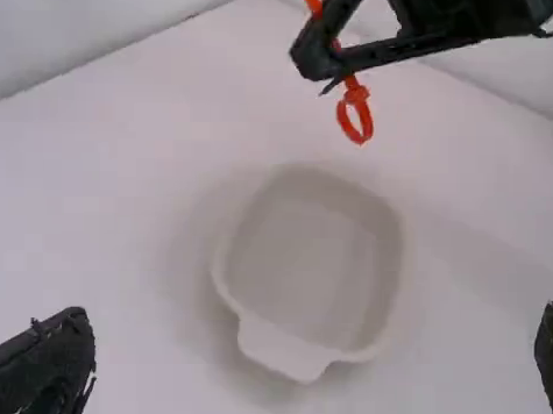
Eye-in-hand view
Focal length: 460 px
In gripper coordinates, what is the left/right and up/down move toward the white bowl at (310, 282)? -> left by 0.4 cm; down by 18.5 cm
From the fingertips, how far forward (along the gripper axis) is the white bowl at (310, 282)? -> 22.9 cm
